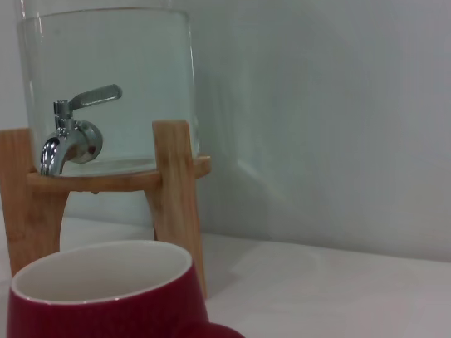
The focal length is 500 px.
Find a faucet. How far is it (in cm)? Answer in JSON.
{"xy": [77, 140], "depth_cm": 37.8}
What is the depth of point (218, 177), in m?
0.569
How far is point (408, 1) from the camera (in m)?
0.428
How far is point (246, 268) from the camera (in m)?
0.469
